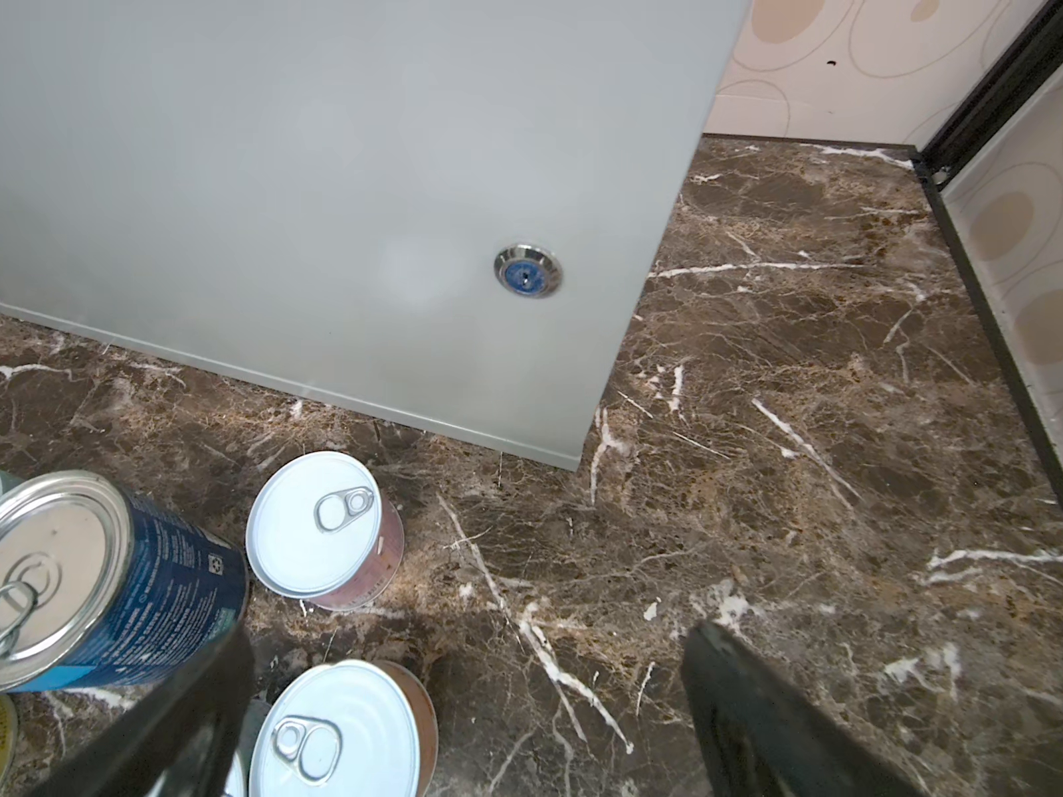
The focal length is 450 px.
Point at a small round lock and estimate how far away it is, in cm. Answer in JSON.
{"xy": [526, 267], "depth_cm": 16.6}
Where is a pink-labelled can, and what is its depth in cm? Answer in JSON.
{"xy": [327, 529], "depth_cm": 24.5}
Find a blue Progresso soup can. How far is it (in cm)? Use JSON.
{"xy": [79, 590], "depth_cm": 19.1}
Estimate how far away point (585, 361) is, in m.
0.21
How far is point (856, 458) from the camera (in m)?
0.31
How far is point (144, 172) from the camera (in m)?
0.19
